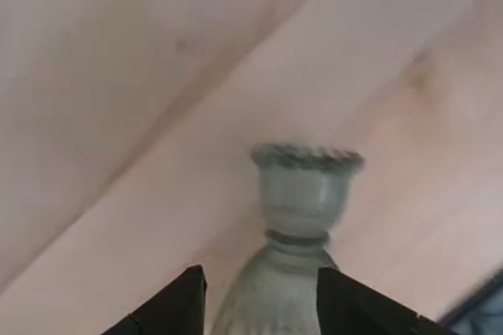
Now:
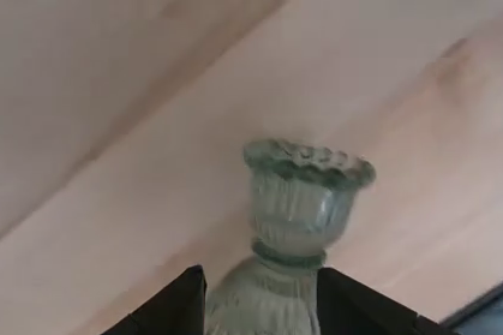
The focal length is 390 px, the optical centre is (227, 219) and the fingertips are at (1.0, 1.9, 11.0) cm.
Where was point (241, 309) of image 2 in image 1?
[259, 296]
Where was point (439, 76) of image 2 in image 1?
[412, 82]
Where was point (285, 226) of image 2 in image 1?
[291, 214]
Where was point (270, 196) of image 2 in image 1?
[277, 189]
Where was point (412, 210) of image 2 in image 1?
[404, 201]
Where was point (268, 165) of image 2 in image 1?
[273, 160]
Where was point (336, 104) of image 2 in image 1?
[328, 109]
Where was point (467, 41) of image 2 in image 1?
[431, 51]
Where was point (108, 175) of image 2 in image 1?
[138, 186]
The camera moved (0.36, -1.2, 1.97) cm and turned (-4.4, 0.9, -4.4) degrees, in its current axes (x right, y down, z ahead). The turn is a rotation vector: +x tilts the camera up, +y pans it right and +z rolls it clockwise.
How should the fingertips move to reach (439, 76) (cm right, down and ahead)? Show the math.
Match in image 1: (412, 82)
Lens distortion: small
Corrected for the turn = (412, 82) rotated by (4.4, -0.9, 4.4) degrees = (421, 63)
Shift in x = 421 − 439 = -18 px
Pixels from centre = 421 − 227 = 194 px
Depth = (focal length × move right − pixels from centre × move ahead) ÷ shift = (390 × 0.36 − 194 × 1.97) ÷ (-18) = (140.4 − 382.18) ÷ (-18) = -241.78 ÷ (-18) = 13.4 cm
Right of the camera = (x − centre x) × depth ÷ focal length = (439 − 227) × 13.4 ÷ 390 = 7.3 cm
Down from the camera = (y − centre y) × depth ÷ focal length = (76 − 219) × 13.4 ÷ 390 = -4.9 cm
From the fingertips = (right, down, depth) − fingertips = (7.3, -4.9, 13.4) − (1.0, 1.9, 11.0) = (6.3, -6.8, 2.4) cm
Between the fingers? no
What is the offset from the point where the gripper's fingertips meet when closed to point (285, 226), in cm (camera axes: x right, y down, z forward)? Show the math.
Match in image 1: (291, 214)
Lens distortion: small
Corrected for the turn = (291, 214) rotated by (4.4, -0.9, 4.4) degrees = (286, 189)
Shift in y = 189 − 226 = -37 px
Pixels from centre = 189 − 219 = -30 px
Depth = (focal length × move down − pixels from centre × move ahead) ÷ shift = (390 × (-1.2) − (-30) × 1.97) ÷ (-37) = (-468 − (-59.1)) ÷ (-37) = -408.9 ÷ (-37) = 11.1 cm
Right of the camera = (x − centre x) × depth ÷ focal length = (285 − 227) × 11.1 ÷ 390 = 1.7 cm
Down from the camera = (y − centre y) × depth ÷ focal length = (226 − 219) × 11.1 ÷ 390 = 0.2 cm
From the fingertips = (right, down, depth) − fingertips = (1.7, 0.2, 11.1) − (1.0, 1.9, 11.0) = (0.7, -1.7, 0.1) cm
Between the fingers? maybe
